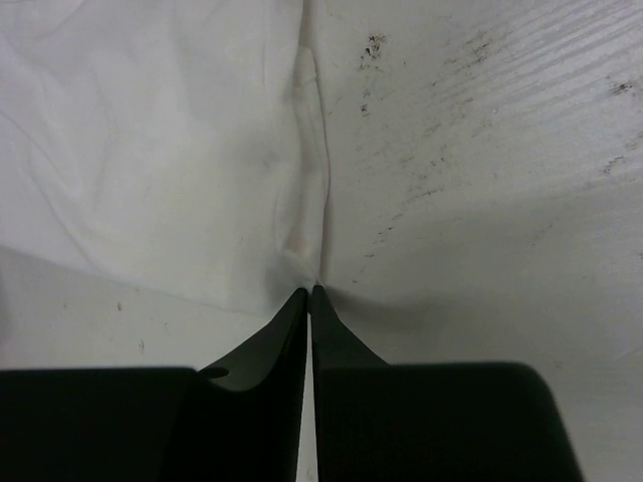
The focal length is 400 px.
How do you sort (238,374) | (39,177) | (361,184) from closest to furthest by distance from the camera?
(238,374)
(361,184)
(39,177)

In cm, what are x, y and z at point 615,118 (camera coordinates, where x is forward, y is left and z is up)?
(9.5, -7.1, 3.1)

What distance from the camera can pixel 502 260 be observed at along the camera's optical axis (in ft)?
0.378

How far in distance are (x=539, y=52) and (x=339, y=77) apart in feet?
0.195

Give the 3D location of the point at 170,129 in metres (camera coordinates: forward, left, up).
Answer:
(0.180, 0.070, 0.053)

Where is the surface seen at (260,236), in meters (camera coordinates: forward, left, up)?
(0.163, 0.026, 0.003)

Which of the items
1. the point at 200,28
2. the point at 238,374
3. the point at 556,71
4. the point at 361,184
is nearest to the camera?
the point at 238,374

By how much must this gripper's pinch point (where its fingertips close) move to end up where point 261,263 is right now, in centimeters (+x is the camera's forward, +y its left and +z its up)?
(1.6, 2.1, 1.1)

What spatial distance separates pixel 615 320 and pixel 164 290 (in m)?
0.189

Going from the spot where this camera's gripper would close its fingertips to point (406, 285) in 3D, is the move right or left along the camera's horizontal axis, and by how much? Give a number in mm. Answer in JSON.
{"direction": "right", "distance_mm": 33}

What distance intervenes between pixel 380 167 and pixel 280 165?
4.0cm

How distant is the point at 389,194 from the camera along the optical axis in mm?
130

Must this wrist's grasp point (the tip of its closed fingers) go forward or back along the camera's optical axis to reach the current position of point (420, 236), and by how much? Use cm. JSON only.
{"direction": "back", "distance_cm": 2.2}

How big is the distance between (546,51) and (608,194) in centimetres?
4.0

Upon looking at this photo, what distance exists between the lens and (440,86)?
115 millimetres

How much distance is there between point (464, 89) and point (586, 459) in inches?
4.42

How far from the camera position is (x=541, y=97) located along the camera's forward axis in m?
0.103

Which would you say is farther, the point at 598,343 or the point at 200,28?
the point at 200,28

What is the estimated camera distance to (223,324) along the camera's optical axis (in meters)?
0.185

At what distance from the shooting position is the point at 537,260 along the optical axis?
0.110m

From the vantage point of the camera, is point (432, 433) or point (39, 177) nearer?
point (432, 433)

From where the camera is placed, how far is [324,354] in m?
0.085

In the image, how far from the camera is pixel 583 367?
109 millimetres

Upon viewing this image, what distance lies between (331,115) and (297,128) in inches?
0.56

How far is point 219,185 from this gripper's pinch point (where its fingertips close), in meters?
0.063

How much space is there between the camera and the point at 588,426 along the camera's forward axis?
0.365 feet

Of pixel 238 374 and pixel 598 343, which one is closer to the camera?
pixel 238 374
